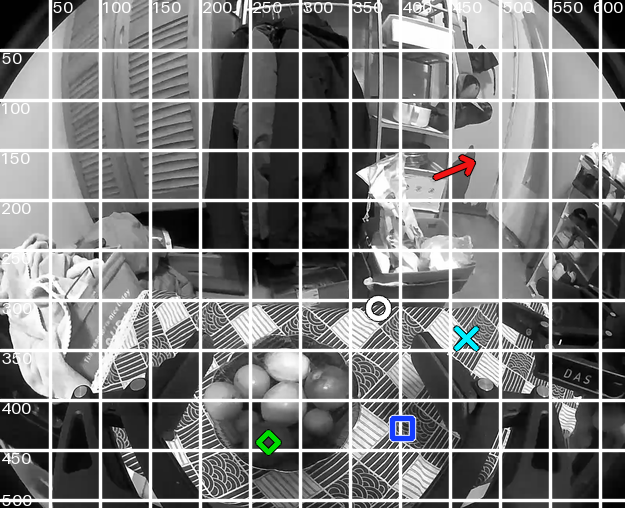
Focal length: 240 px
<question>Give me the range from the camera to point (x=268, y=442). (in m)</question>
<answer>Approximately 0.248 m.</answer>
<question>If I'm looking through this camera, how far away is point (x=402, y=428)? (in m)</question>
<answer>Approximately 0.301 m.</answer>
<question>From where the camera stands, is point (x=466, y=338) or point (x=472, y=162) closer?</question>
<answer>Point (x=466, y=338).</answer>
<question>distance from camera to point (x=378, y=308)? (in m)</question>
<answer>Approximately 0.489 m.</answer>
